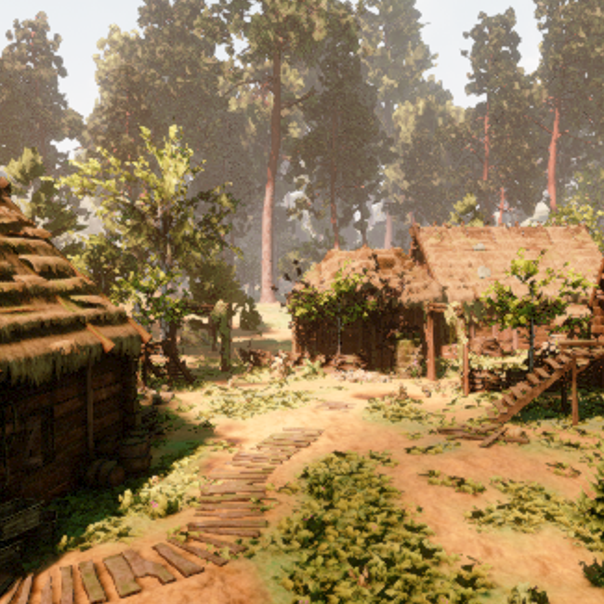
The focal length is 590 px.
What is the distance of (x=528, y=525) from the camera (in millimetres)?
12282

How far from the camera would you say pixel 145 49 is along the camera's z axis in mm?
70002

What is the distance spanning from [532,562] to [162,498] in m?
7.50

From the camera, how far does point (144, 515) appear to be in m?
12.7

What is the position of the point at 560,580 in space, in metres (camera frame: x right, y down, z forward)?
(4.61, 4.96, 10.48)

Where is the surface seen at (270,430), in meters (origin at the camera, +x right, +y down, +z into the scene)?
(-0.98, 4.12, 19.22)

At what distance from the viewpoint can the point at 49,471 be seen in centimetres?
1355

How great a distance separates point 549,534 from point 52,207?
40908 mm

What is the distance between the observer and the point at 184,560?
10.5 m

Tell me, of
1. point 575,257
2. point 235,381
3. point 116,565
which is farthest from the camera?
point 575,257

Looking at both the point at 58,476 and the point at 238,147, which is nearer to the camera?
the point at 58,476

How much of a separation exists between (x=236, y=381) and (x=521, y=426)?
1470cm

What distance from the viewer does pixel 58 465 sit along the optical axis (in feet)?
45.5

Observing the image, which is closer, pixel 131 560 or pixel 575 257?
pixel 131 560

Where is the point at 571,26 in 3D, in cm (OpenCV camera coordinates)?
(3208, -3267, 6902)

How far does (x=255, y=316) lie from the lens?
44020 millimetres

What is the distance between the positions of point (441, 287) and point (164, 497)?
2451 centimetres

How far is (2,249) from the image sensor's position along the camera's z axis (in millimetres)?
14957

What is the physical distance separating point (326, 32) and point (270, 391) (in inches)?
1895

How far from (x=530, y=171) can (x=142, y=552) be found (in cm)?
7072

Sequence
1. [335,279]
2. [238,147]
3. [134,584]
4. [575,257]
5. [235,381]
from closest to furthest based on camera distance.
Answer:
1. [134,584]
2. [235,381]
3. [335,279]
4. [575,257]
5. [238,147]

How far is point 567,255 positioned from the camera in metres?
38.7

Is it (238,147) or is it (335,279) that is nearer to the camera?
(335,279)
